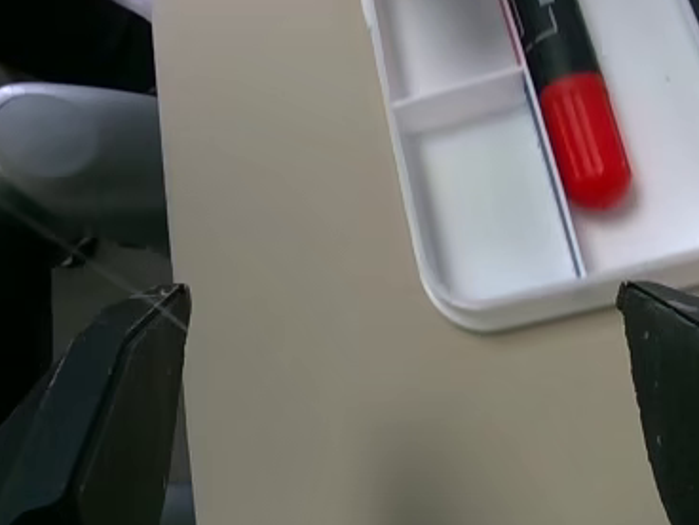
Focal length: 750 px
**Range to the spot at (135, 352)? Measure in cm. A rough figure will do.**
10 cm

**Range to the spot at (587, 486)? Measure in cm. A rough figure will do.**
17 cm

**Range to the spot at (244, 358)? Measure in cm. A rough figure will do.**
21 cm

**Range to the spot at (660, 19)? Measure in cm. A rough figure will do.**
20 cm

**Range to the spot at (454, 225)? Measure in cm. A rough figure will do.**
20 cm

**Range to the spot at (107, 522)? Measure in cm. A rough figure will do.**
9 cm

